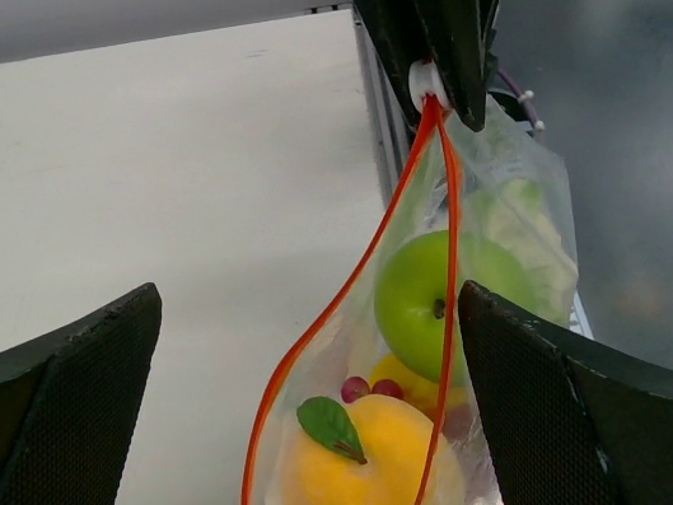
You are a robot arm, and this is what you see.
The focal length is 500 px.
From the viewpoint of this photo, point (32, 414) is 82 millimeters away.
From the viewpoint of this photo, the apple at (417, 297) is 242 millimeters away.
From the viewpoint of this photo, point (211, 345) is 452 millimeters away.
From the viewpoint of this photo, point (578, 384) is 87 millimeters away.
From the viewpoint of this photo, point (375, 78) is 604 millimeters away.
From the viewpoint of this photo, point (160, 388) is 437 millimeters away.
